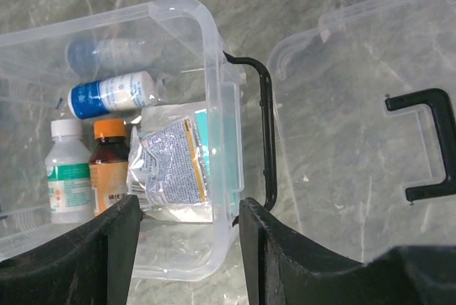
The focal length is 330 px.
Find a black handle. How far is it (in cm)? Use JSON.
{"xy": [436, 99], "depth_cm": 23.7}
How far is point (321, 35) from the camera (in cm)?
28.0
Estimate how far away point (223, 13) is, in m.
0.304
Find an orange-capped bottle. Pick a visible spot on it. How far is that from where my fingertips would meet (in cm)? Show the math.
Where the fingertips would meet: pixel (194, 200), depth ≈ 14.9 cm
Orange-capped bottle: pixel (108, 162), depth ≈ 29.6 cm
Forward = object depth - fingertip depth = 29.6 - 14.9 = 14.7 cm
Right of the fingertips ≈ -8.0 cm
Down from the fingertips ≈ -1.7 cm
Distance = √(forward² + right² + down²) = √(14.7² + (-8.0)² + (-1.7)²) = 16.8 cm
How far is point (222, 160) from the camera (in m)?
0.186
